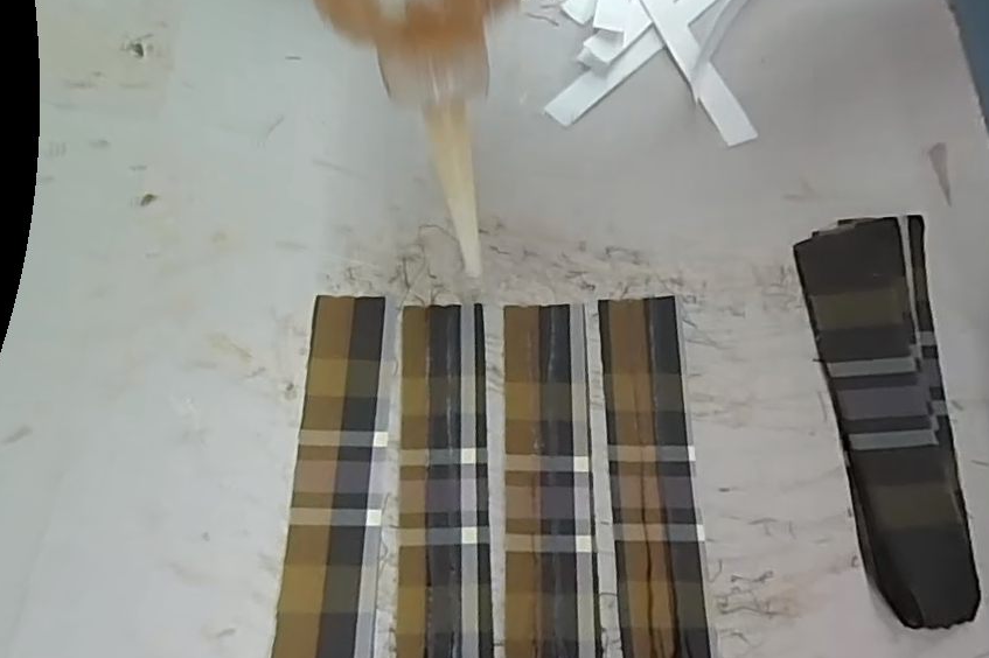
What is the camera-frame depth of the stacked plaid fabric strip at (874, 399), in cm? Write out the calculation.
Opposite edges: (853, 219), (917, 630)
Actual size across the view ≈ 15.5 cm
Size in the image = √((917 − 853)² + (630 − 219)²) = 416 px
Focal length ≈ 660 px
Distance from the camera = focal length × actual size ÷ size in the image = 660 × 15.5 ÷ 416 = 24.6 cm
